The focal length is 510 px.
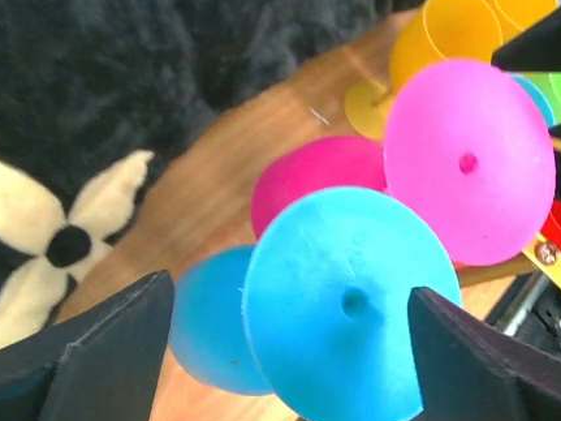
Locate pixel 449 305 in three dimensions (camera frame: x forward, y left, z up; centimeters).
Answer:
(11.7, -3.9, -2.2)

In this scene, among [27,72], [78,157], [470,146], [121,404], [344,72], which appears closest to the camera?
[121,404]

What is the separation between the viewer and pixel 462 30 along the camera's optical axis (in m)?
0.483

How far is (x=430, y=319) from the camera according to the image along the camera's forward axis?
11.6cm

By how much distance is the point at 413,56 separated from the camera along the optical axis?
0.451 metres

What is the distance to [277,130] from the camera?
0.547 metres

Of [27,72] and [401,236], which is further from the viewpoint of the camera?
[27,72]

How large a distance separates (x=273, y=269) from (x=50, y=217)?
0.727 feet

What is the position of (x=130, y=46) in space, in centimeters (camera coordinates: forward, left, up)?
(31.2, 9.1, 9.9)

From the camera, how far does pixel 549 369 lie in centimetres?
8.2

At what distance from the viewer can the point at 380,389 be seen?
150 millimetres

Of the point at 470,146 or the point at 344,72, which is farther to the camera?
the point at 344,72

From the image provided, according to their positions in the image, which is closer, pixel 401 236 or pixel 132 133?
pixel 401 236

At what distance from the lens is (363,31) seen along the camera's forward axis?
0.480 m

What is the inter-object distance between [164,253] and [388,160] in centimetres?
34.0

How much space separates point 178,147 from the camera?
0.385m

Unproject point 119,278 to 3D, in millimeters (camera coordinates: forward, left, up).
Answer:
(457, 145, -61)

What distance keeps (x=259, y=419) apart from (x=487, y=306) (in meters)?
0.293

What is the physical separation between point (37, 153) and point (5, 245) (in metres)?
0.058

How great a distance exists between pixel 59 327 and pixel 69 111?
9.23 inches

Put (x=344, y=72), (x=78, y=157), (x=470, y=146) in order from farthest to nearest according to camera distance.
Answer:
1. (x=344, y=72)
2. (x=78, y=157)
3. (x=470, y=146)

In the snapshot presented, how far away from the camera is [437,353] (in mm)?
110
